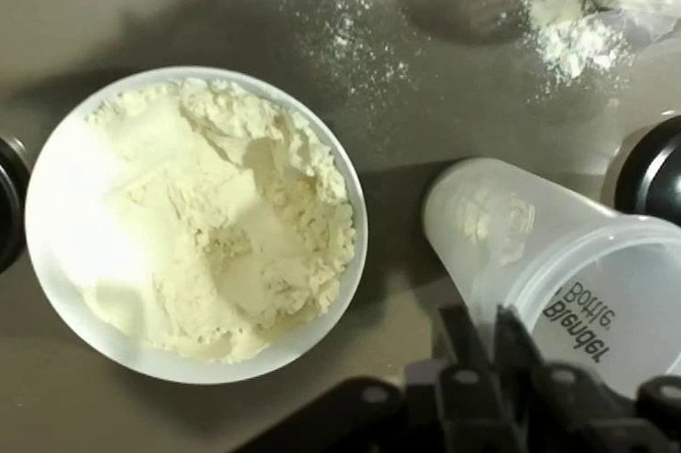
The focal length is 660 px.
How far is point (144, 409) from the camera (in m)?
0.435
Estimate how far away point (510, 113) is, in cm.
39.8
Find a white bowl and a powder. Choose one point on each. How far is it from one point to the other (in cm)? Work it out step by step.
White bowl: at (62, 198), depth ≈ 31.4 cm
Powder: at (223, 235), depth ≈ 37.7 cm
Offset across the image ≈ 6.5 cm
Depth offset = 37.7 - 31.4 = 6.3 cm
Distance = sqrt(offset across the image^2 + depth offset^2) = sqrt(6.5^2 + 6.3^2) = 9.1 cm
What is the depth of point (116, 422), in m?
0.435
